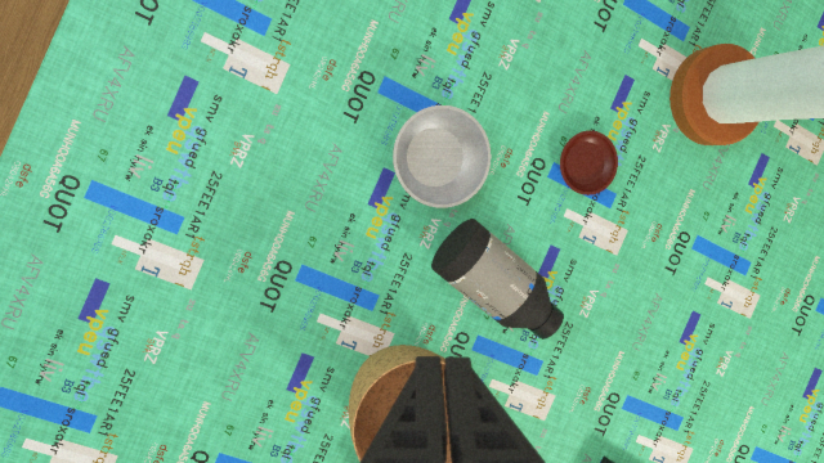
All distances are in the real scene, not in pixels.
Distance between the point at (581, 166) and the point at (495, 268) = 13.7 cm
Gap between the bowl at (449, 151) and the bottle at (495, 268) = 1.6 cm
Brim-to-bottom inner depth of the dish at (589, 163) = 0.7 cm
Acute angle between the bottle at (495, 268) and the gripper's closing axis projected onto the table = 39 degrees
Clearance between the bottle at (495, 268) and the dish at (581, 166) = 7.9 cm
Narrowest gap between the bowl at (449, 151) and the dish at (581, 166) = 7.3 cm
